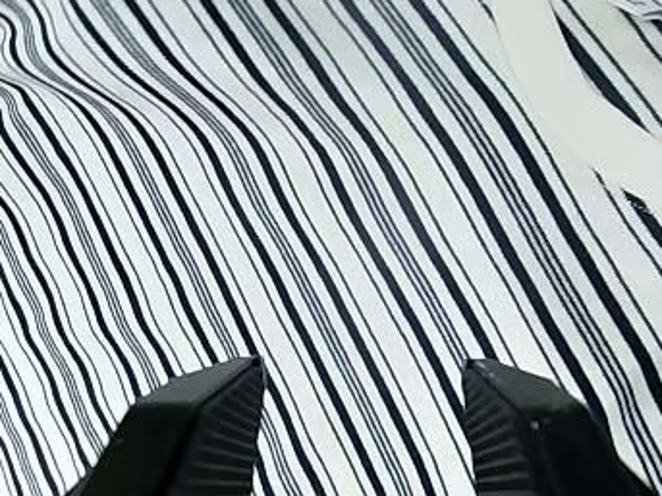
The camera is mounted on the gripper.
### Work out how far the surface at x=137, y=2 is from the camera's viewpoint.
It's about 9.3 inches away.

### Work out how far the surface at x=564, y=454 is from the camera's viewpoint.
It's about 2.4 inches away.

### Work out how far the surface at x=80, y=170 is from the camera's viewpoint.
It's about 9.3 inches away.

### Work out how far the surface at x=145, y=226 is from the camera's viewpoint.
It's about 8.7 inches away.

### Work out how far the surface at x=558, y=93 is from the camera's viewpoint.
It's about 6.7 inches away.

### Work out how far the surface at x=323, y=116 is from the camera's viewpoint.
It's about 7.9 inches away.

